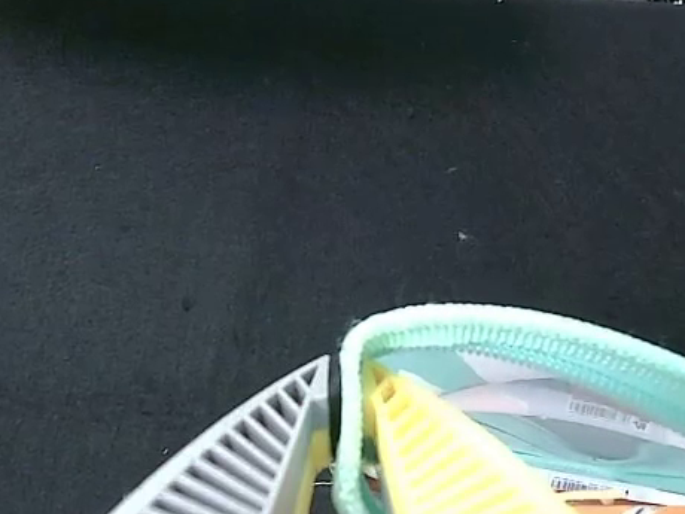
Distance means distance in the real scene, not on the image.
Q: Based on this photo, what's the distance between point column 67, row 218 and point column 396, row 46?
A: 6.7 in
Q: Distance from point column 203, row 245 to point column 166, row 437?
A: 3.2 in
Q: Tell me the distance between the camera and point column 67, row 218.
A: 12.1 in
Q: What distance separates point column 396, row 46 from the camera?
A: 12.9 in
